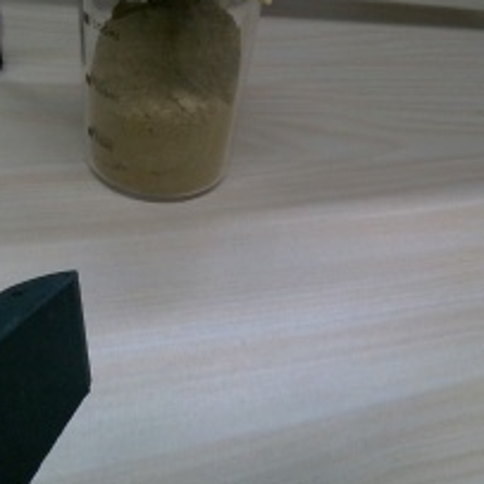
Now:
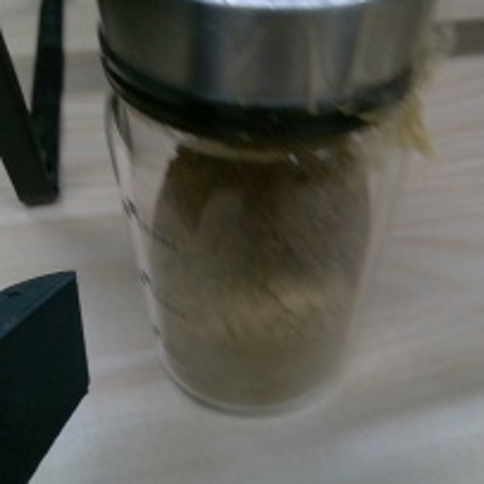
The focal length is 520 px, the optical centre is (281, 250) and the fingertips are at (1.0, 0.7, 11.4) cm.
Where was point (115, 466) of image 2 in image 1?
[56, 220]
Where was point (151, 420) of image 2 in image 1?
[82, 199]
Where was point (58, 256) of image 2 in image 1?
[4, 103]
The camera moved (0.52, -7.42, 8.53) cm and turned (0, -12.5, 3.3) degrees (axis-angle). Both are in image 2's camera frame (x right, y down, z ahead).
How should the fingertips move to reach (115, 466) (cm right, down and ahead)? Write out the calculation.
Match in image 1: (56, 220)
Lens distortion: small
Without the rotation = (56, 220) rotated by (0, 12.5, -3.3) degrees = (180, 231)
Shift in y = 231 - 466 = -235 px
Pixels from centre = 231 - 250 = -19 px
Depth = (focal length * move down - pixels from centre * move ahead) / shift = (520 * (-7.42) - (-19) * 8.53) / (-235) = (-3858.4 - (-162.07)) / (-235) = -3696.33 / (-235) = 15.7 cm
Right of the camera = (x - centre x) * depth / focal length = (115 - 281) * 15.7 / 520 = -5.0 cm
Down from the camera = (y - centre y) * depth / focal length = (466 - 250) * 15.7 / 520 = 6.5 cm
From the fingertips = (right, down, depth) - fingertips = (-5.0, 6.5, 15.7) - (1.0, 0.7, 11.4) = (-6.0, 5.8, 4.3) cm
If I closed now, would that point be between the fingertips? no
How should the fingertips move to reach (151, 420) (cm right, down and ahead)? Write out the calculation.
Match in image 1: (82, 199)
Lens distortion: small
Without the rotation = (82, 199) rotated by (0, 12.5, -3.3) degrees = (201, 210)
Shift in y = 210 - 420 = -210 px
Pixels from centre = 210 - 250 = -40 px
Depth = (focal length * move down - pixels from centre * move ahead) / shift = (520 * (-7.42) - (-40) * 8.53) / (-210) = (-3858.4 - (-341.2)) / (-210) = -3517.2 / (-210) = 16.7 cm
Right of the camera = (x - centre x) * depth / focal length = (151 - 281) * 16.7 / 520 = -4.2 cm
Down from the camera = (y - centre y) * depth / focal length = (420 - 250) * 16.7 / 520 = 5.5 cm
From the fingertips = (right, down, depth) - fingertips = (-4.2, 5.5, 16.7) - (1.0, 0.7, 11.4) = (-5.2, 4.8, 5.3) cm
If I closed now, would that point be between the fingertips? no
